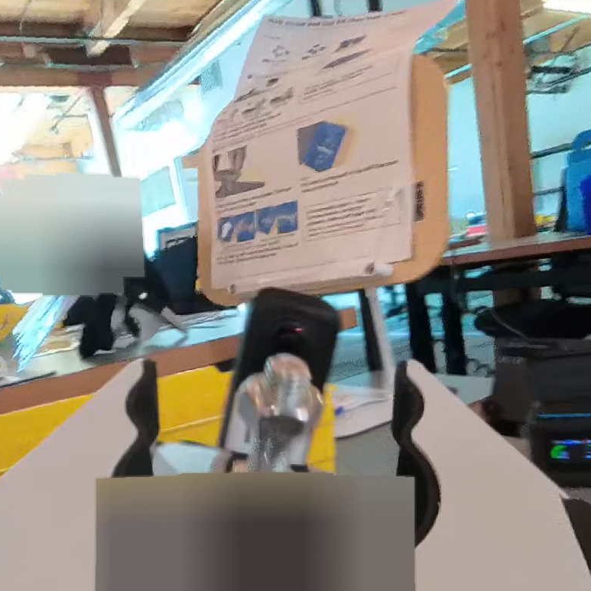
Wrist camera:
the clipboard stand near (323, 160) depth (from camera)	0.747 m.
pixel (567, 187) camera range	2.324 m.
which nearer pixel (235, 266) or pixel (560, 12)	Pixel (235, 266).
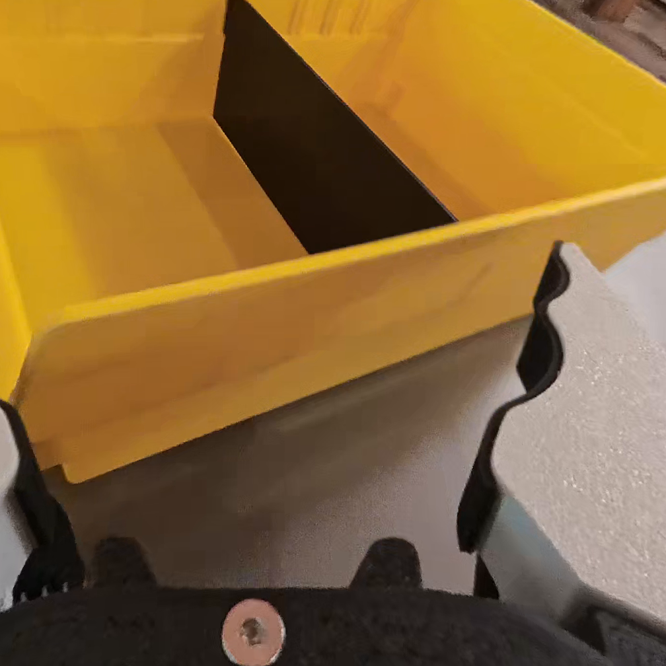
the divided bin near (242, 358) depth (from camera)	0.142 m.
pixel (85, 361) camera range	0.105 m.
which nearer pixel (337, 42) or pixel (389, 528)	Pixel (389, 528).
